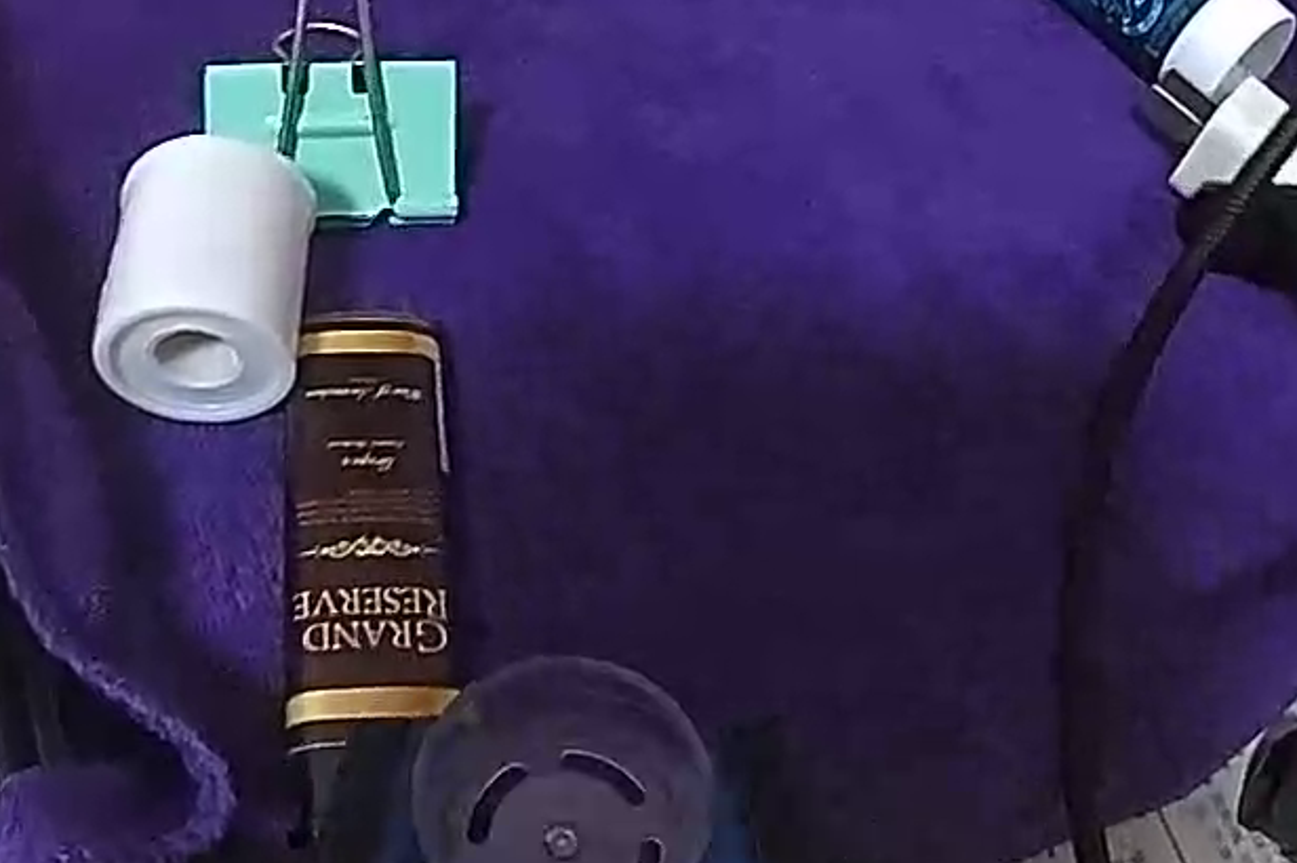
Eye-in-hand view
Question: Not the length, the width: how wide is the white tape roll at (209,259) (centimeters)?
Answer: My estimate is 2.7 cm.

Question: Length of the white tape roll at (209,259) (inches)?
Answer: around 1.6 in

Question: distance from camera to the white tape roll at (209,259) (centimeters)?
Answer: Its depth is about 16.8 cm.

